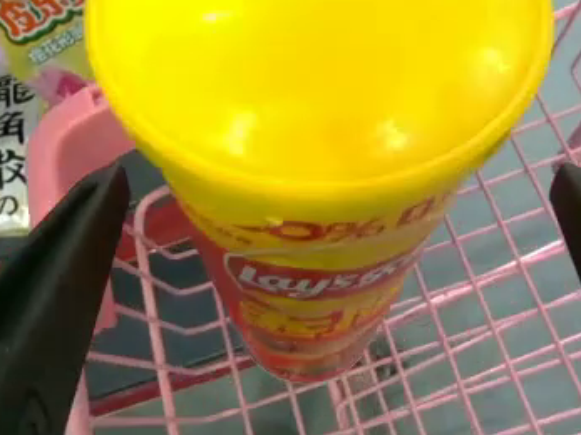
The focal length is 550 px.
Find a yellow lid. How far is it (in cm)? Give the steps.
Pixel: (320, 30)
Edges: (87, 46), (550, 46)
Span in pixels = 550 − 87 = 463 px
True span ≈ 6.5 cm
Distance from the camera = focal length × true span / span in pixels = 550 × 6.5 / 463 = 7.7 cm
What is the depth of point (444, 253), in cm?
86.1
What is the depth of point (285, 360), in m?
0.195
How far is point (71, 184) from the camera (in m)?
0.197
